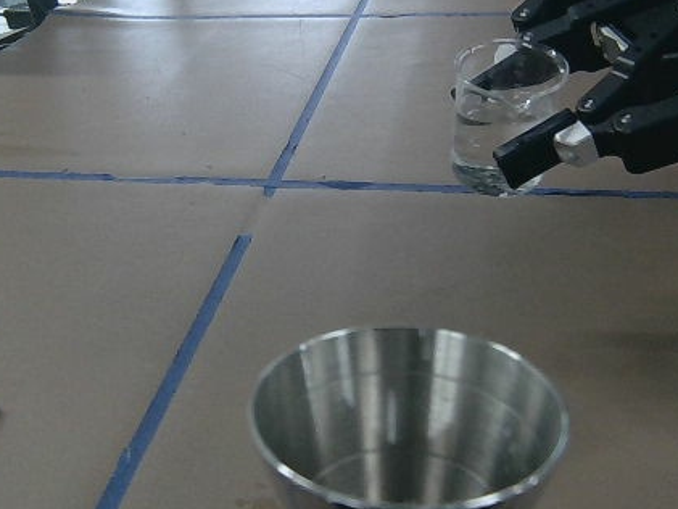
Check: the spot at [268, 79] nearer than 46 centimeters to camera?
=> no
Give me the difference in range between the spot at [264, 203] and the spot at [63, 432], the first being farther.
=> 17.2 centimeters
Please determine whether the spot at [638, 332] is closer to the camera than the spot at [10, 485].
=> no
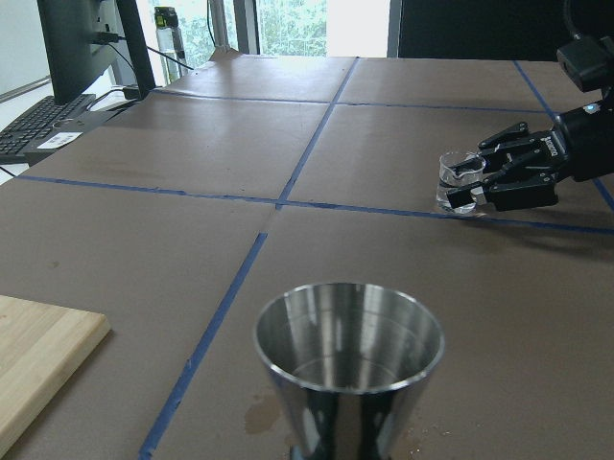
Check: the spot at [220, 443] nearer than 50 centimeters to camera?
=> yes
Give me the difference in range between the spot at [389, 239] and the spot at [505, 326], the first being farther.
=> 11.4 centimeters
Please determine whether the spot at [448, 78] is closer to the camera than the spot at [56, 209].
=> no
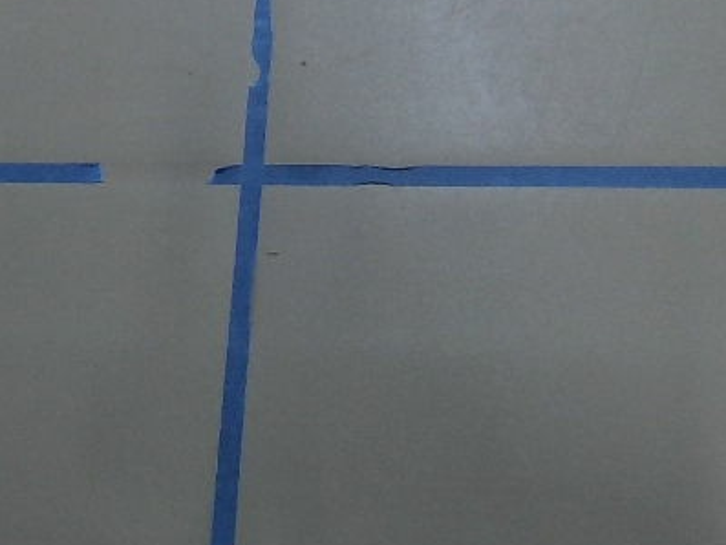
Check: the spot at [525, 308] nearer than 50 centimeters to camera?
=> yes
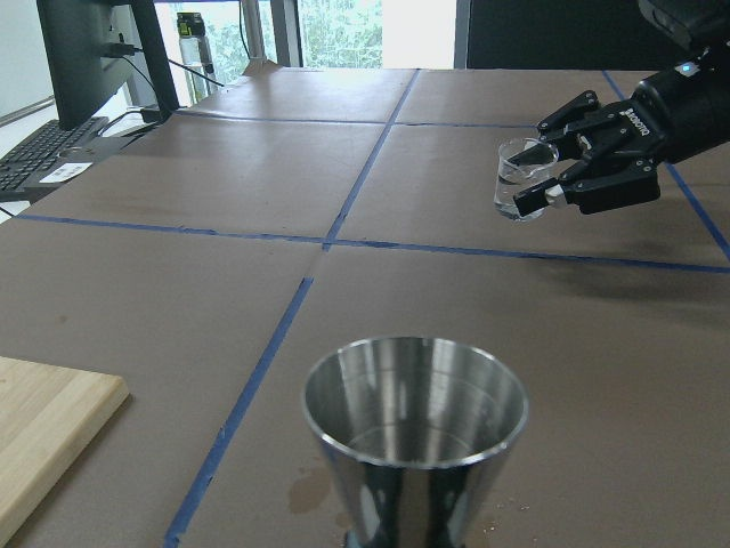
Check: the spot at [281, 357] nearer than 90 centimeters to camera?
=> yes
